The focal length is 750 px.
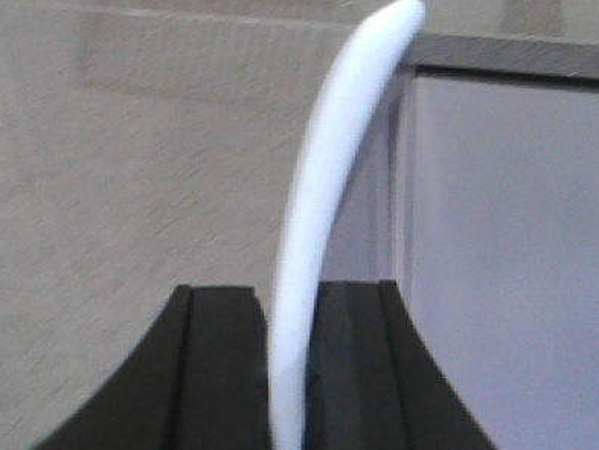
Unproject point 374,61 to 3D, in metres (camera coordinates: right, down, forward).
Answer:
(0.010, -0.022, 0.099)

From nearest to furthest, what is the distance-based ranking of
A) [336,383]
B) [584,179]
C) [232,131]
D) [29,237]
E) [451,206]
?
[336,383] < [29,237] < [232,131] < [584,179] < [451,206]

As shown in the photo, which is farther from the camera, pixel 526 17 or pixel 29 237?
pixel 526 17

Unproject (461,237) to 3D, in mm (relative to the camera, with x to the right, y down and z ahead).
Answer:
(204, 15, 964)

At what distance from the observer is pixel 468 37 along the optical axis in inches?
30.59

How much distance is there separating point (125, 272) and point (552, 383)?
0.735m

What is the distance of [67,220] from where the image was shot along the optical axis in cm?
58.8

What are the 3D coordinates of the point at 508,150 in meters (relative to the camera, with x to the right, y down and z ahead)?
(0.237, -0.085, 0.861)

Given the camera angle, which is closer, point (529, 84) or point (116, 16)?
point (529, 84)

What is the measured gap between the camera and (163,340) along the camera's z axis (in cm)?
10.2

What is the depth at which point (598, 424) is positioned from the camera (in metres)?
1.095

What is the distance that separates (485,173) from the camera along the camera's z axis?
89.1 cm

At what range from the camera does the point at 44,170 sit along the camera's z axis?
0.643 metres

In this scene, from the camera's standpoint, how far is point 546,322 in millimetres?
1006

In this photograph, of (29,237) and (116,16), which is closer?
(29,237)

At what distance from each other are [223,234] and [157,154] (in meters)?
0.130

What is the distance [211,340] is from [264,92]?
63.4 cm

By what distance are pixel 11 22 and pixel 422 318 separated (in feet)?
2.185

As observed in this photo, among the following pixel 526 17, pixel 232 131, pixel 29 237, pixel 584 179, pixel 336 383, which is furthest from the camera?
pixel 584 179

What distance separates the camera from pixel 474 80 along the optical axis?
819 mm

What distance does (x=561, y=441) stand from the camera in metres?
1.144

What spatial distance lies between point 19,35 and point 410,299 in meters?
0.613

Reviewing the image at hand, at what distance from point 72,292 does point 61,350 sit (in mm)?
52
